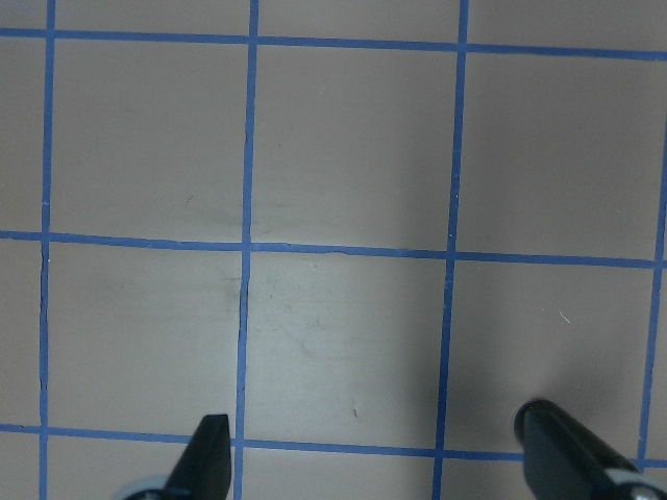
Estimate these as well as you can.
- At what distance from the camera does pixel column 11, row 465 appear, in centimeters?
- About 58.9 centimeters.
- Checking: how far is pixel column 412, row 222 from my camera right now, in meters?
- About 0.563 meters.
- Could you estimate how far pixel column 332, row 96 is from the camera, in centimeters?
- About 55.7 centimeters.
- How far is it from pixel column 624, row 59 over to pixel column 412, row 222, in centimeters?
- About 30.4 centimeters.
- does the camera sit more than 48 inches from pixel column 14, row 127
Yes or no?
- No.
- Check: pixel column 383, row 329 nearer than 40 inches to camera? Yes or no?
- Yes.
